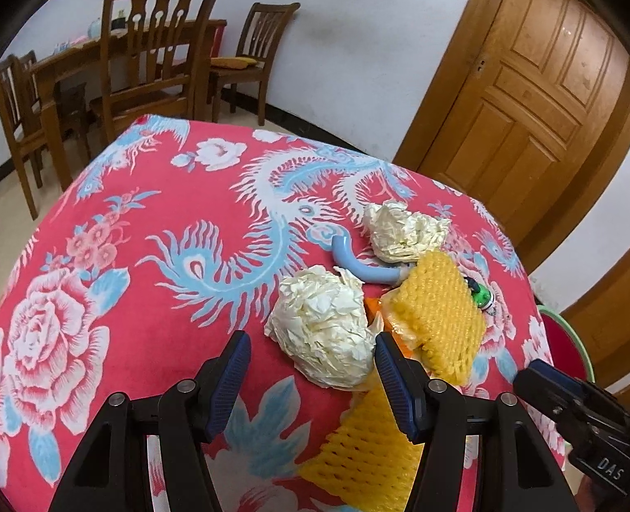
Q1. What's the z-distance of the point at <271, 199> from the camera? Reply in plain English.
A1. Maybe 0.221 metres.

Q2. In the actual world, the point at <261, 244> is how far from the point at <188, 74>? Reply in plain English.
A2. Close to 0.946 metres.

Q3. Distance between the point at <396, 337> and the point at <376, 345> please
Reply in plain English.
A3. Around 0.039 metres.

Q4. how far apart the point at <271, 199> and the point at <492, 265>
Reply in plain English.
A4. I'd say 0.269 metres.

Q5. Range to the point at <188, 74>? Reply in plain English.
A5. Roughly 0.684 metres from the viewpoint.

